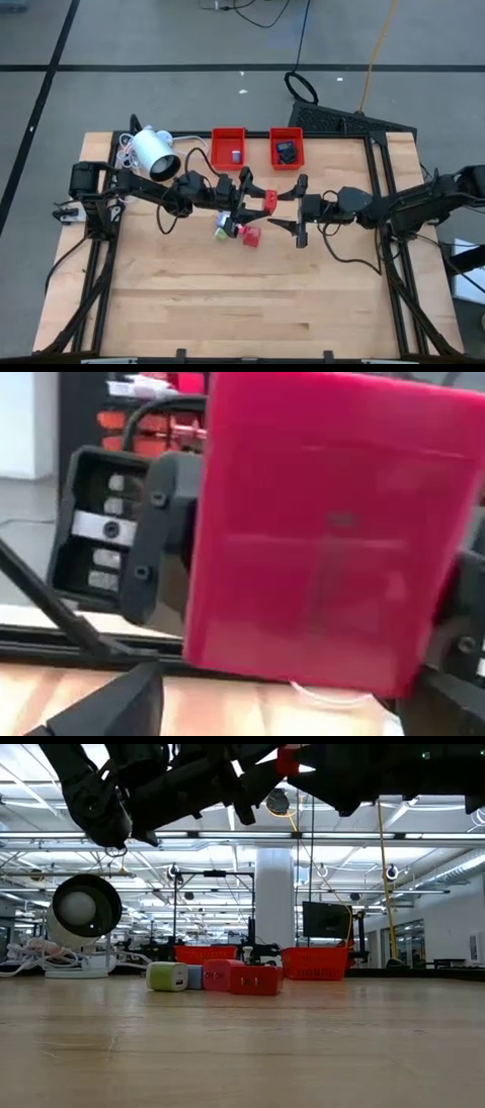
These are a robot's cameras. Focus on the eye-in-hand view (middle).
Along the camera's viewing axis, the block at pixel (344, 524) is 3 in out.
